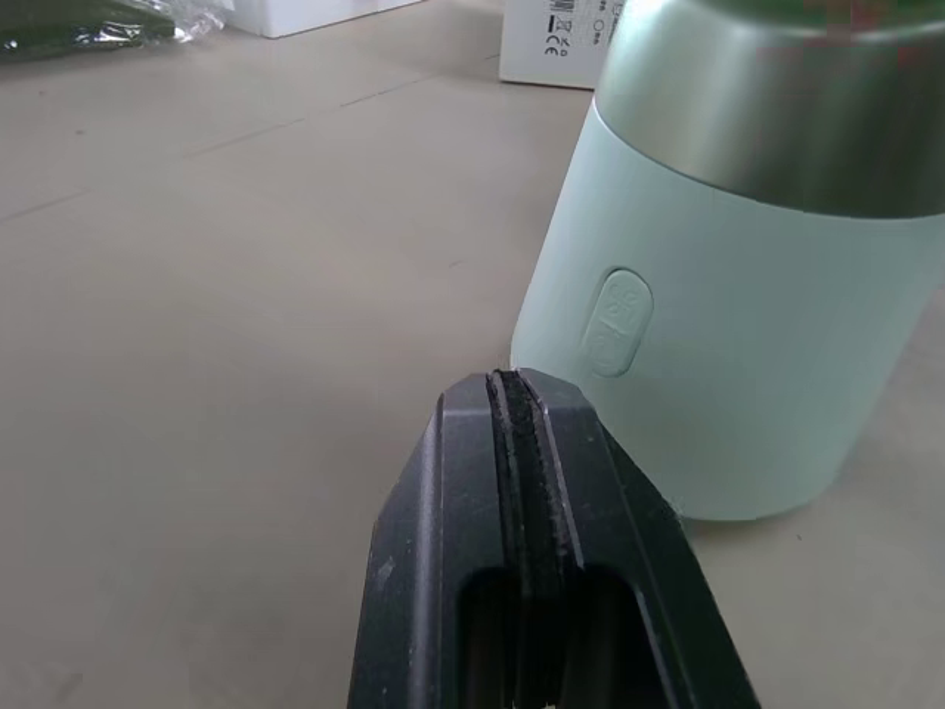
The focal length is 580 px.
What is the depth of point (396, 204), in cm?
20.5
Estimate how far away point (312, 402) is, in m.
0.134
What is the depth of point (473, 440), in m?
0.072
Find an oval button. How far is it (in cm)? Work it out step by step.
Location: (617, 321)
Opposite edges: (590, 313), (643, 336)
Size in the image = √((643 − 590)² + (336 − 313)²) = 58 px
Physical size ≈ 1.1 cm
Distance from the camera = focal length × physical size ÷ size in the image = 580 × 1.1 ÷ 58 = 11.0 cm
